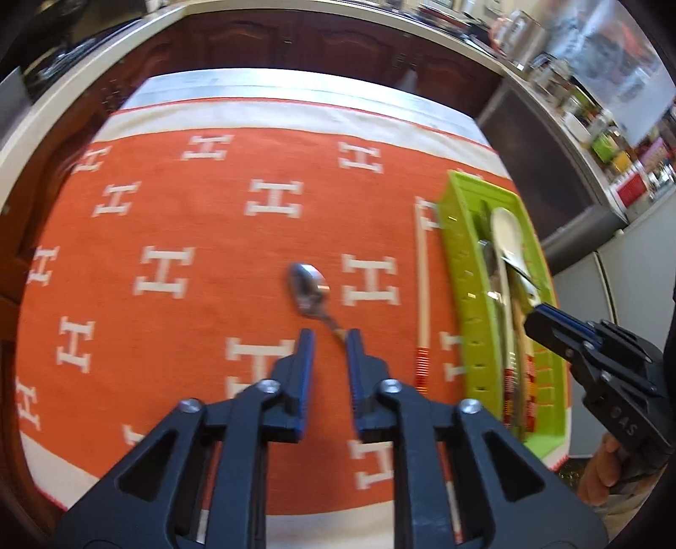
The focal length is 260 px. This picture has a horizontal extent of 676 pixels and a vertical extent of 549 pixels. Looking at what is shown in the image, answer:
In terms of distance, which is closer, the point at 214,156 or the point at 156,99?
the point at 214,156

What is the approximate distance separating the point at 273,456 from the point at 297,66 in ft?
3.023

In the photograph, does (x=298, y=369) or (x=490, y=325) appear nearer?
(x=298, y=369)

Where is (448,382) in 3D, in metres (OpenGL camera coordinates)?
(0.101, -0.101, -0.191)

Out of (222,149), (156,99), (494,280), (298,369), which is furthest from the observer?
(156,99)

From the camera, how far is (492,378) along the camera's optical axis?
0.523 feet

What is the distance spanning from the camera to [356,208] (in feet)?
0.808

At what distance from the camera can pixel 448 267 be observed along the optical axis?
0.792 feet

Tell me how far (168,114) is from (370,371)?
38.0cm

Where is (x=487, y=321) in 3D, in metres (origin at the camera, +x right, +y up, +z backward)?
(0.124, -0.044, -0.177)

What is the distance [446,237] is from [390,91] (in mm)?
329

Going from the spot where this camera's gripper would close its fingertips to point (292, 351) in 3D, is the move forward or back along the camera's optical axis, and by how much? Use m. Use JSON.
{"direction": "forward", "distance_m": 0.049}

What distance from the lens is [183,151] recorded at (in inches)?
9.26

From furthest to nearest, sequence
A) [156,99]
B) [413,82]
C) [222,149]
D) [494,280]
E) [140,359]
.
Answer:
[413,82] → [156,99] → [222,149] → [494,280] → [140,359]

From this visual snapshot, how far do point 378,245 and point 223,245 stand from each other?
0.444 ft

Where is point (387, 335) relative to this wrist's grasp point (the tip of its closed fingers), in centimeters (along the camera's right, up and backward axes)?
(4.5, -2.1, -6.9)

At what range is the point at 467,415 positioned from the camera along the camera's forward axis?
6.1cm

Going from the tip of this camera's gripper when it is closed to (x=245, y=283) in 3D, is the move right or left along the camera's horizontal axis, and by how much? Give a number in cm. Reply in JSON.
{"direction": "left", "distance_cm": 6.6}

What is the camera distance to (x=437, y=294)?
22.5cm

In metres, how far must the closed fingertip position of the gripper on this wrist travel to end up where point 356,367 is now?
0.039

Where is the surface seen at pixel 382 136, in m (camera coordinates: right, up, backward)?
(0.067, 0.172, -0.309)

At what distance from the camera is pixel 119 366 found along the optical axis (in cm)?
14.0

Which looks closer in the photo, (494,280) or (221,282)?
(221,282)

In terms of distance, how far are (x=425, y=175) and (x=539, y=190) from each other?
0.601 meters

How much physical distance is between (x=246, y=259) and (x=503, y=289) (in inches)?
9.71

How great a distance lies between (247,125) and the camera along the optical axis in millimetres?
269

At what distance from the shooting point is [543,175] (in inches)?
21.80
